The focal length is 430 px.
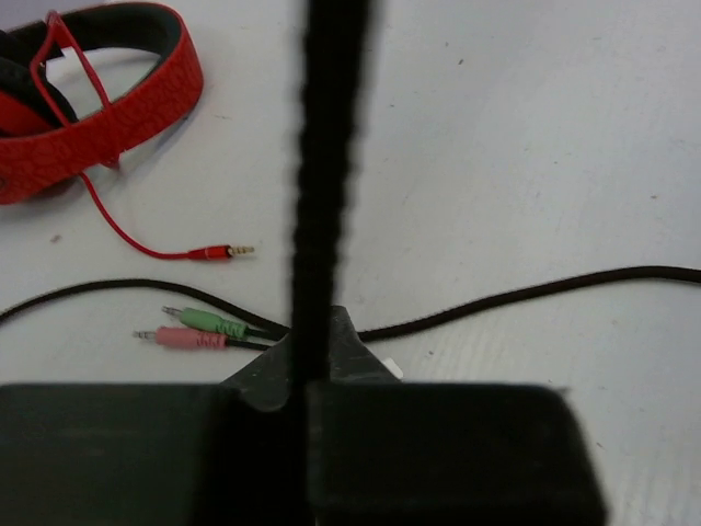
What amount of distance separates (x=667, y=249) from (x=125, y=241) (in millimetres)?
261

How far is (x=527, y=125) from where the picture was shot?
214 mm

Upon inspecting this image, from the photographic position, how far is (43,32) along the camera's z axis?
0.326 metres

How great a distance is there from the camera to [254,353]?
185 mm

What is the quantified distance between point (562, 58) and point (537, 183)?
0.298 feet

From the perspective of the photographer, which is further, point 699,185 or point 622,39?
point 622,39

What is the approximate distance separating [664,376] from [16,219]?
0.356 meters

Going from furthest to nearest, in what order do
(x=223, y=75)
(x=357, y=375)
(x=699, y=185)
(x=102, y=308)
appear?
1. (x=223, y=75)
2. (x=102, y=308)
3. (x=699, y=185)
4. (x=357, y=375)

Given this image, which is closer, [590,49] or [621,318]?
[621,318]

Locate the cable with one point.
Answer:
(326, 164)

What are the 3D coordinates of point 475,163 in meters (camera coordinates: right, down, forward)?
(0.065, -0.051, 0.210)

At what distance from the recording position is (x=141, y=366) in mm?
195

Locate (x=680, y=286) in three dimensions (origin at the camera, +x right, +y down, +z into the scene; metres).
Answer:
(0.124, 0.007, 0.156)

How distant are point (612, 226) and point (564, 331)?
52 mm

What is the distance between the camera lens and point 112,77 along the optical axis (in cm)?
34.6

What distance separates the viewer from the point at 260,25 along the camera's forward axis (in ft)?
1.097

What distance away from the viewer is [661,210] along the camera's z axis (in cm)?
17.3

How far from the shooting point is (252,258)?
0.214 meters
